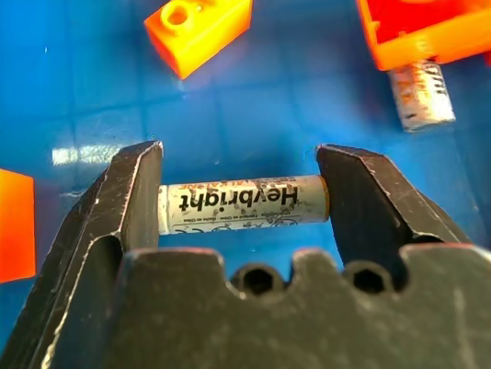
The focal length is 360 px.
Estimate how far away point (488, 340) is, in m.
0.047
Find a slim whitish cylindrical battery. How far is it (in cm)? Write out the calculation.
Position in the image: (225, 205)
Endpoints: (241, 180), (244, 228)
Span in the image = √((244 - 241)² + (228 - 180)²) = 48 px
Real span ≈ 1.4 cm
Depth = focal length · real span / span in the image = 360 · 1.4 / 48 = 10.5 cm
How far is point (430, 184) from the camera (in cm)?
11.2
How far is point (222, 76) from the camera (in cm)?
12.5
